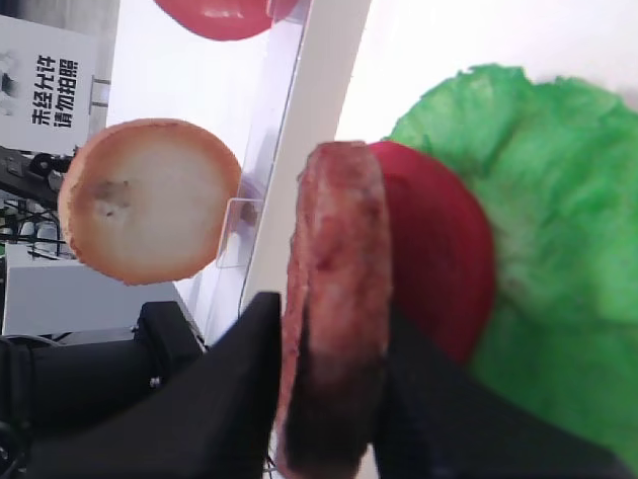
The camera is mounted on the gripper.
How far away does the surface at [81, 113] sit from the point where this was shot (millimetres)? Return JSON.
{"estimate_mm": 2774}
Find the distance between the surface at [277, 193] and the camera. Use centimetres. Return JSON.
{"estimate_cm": 23.4}
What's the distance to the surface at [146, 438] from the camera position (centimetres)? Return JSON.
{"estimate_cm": 6.2}
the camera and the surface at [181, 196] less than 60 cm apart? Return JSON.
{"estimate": true}
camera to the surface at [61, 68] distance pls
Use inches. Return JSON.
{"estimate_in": 104.9}
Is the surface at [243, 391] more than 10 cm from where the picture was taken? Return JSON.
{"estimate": false}
